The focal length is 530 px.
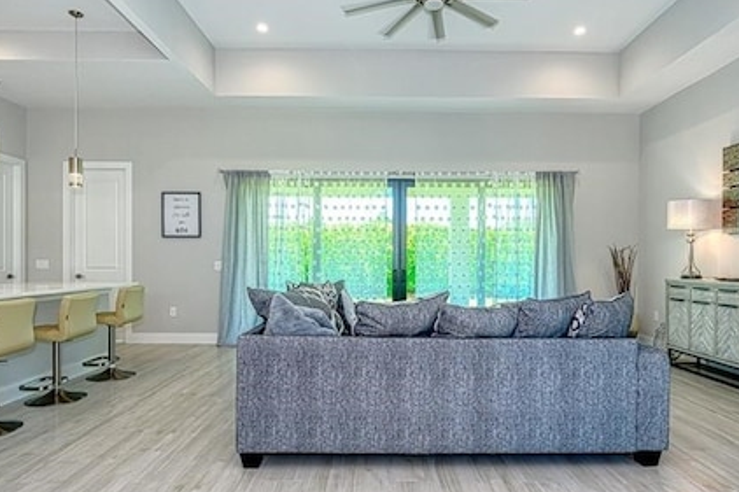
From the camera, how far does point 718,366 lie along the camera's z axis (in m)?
5.23

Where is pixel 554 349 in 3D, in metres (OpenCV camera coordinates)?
(1.00, 0.56, 2.83)

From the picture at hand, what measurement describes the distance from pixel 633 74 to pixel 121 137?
619 cm

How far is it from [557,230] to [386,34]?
11.7 feet

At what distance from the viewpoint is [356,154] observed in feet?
22.7

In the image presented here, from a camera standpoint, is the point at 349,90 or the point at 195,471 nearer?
the point at 195,471

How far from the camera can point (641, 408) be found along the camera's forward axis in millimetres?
2825

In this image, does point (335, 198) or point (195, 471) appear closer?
point (195, 471)

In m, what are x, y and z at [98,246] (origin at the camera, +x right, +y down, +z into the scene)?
(-3.52, 0.01, 7.05)

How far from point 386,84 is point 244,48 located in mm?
1653

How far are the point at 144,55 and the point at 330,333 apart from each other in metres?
3.80

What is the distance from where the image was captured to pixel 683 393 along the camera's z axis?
4385mm

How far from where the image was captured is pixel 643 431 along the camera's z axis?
2.82 metres

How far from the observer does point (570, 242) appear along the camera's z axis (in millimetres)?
6835

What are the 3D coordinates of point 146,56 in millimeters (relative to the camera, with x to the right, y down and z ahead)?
(-2140, -1807, 5259)

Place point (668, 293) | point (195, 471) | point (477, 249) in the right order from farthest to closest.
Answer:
point (477, 249), point (668, 293), point (195, 471)

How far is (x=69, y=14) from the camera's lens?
502 centimetres

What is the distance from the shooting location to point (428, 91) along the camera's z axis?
6.17 metres

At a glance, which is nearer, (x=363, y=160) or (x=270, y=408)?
(x=270, y=408)

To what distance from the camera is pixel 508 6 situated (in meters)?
4.99

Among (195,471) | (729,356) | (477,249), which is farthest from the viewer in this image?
(477,249)

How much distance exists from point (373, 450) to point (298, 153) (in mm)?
4801

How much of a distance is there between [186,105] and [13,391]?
393 centimetres
